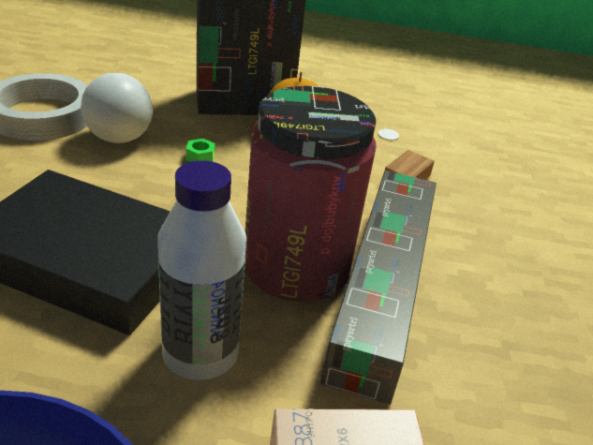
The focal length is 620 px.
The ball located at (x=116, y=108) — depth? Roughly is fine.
~57 centimetres.
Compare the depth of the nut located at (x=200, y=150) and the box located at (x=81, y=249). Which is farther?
The nut.
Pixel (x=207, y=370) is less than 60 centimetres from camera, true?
Yes.
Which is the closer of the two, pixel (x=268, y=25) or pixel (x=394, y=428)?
Pixel (x=394, y=428).
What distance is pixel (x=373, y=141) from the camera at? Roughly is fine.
~42 centimetres.
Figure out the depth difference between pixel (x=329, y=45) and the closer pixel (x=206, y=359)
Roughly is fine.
~50 centimetres.
